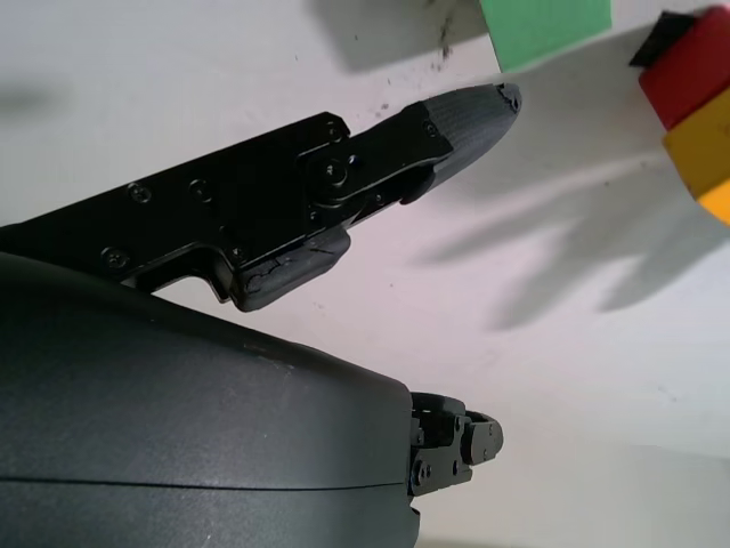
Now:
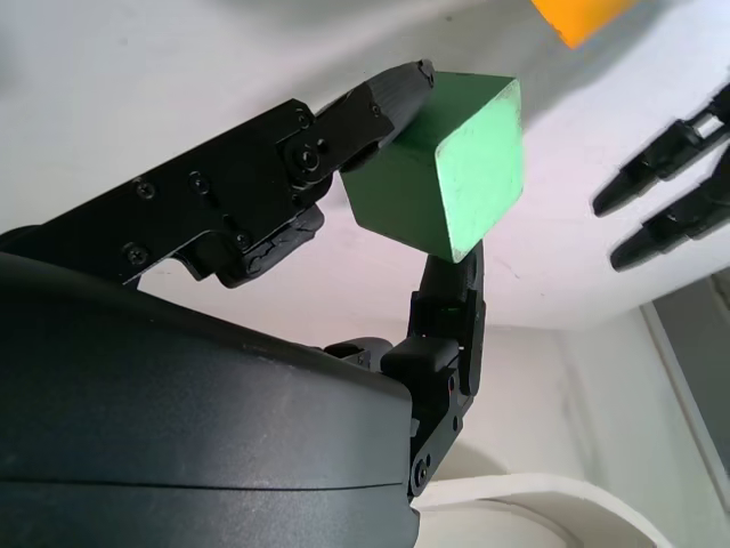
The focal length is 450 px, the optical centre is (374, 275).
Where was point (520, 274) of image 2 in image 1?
[677, 398]
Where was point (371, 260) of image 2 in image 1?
[513, 378]
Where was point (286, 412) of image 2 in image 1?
on the gripper
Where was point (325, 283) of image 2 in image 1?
[464, 395]
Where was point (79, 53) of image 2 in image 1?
hidden
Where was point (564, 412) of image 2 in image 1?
out of view
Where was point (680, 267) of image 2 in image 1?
out of view
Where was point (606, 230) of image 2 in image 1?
out of view
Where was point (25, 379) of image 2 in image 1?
on the gripper
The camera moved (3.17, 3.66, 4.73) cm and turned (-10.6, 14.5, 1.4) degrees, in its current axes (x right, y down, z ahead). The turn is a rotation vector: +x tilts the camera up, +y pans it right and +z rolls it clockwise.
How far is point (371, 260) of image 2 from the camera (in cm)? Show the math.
Same point in image 1: (513, 378)
Lens distortion: small
Corrected for the turn = (513, 378) rotated by (10.6, -14.5, -1.4) degrees = (394, 288)
Shift in y = 288 − 260 = 28 px
Pixels from centre = 288 − 275 = 13 px
Depth = (focal length × move down − pixels from centre × move ahead) ÷ shift = (450 × 3.66 − 13 × 4.73) ÷ 28 = (1647 − 61.49) ÷ 28 = 1585.51 ÷ 28 = 56.6 cm
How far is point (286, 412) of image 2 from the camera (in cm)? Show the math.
Same point in image 1: it moves with the camera, so can't triangulate
Estimated depth ≈ 7.1 cm
